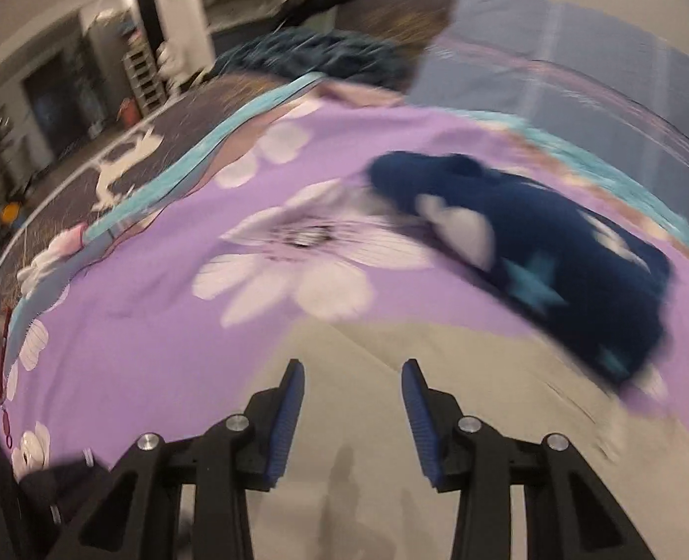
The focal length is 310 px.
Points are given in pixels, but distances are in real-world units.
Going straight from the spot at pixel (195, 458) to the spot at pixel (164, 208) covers 43.1 centimeters.
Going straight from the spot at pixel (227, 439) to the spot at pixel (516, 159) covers 52.7 centimeters.
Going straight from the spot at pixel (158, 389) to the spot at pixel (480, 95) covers 75.0 centimeters.
